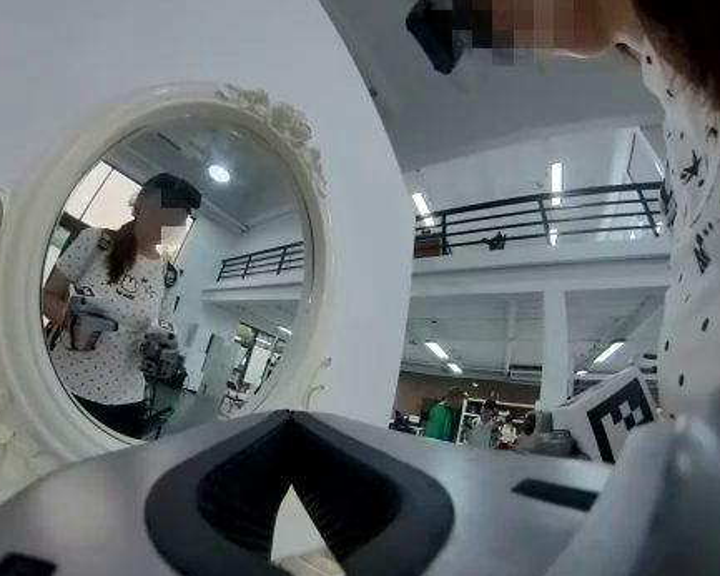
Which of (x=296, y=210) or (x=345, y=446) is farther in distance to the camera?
(x=296, y=210)

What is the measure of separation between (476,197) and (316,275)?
5.235m

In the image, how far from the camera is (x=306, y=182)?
49.9cm

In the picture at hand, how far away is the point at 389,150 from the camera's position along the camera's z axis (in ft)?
3.598

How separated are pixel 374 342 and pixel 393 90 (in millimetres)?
4624

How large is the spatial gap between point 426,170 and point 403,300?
441.8 cm

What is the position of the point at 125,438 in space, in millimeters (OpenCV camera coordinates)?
(-291, 204, 203)

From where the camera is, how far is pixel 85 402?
16.9 cm

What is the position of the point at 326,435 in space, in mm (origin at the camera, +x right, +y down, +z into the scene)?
(-10, 54, 84)

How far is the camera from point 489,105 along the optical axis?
3630mm

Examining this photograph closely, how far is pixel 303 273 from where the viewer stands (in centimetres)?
52.9

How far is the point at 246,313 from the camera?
16.13 inches

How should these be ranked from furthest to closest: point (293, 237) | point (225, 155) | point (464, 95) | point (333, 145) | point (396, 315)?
point (464, 95) > point (396, 315) > point (333, 145) > point (293, 237) > point (225, 155)

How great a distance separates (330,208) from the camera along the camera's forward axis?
0.553 metres

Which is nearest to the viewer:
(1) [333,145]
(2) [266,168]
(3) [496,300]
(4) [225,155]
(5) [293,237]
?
(4) [225,155]

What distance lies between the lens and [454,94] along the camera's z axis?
362.8cm

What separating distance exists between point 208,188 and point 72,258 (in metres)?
0.237

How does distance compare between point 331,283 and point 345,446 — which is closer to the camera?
point 345,446

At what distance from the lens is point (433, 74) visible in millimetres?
3441

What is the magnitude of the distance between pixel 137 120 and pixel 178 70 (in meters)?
0.126

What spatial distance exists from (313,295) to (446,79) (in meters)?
4.756

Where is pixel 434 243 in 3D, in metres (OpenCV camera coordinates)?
(1.055, -0.609, 3.564)
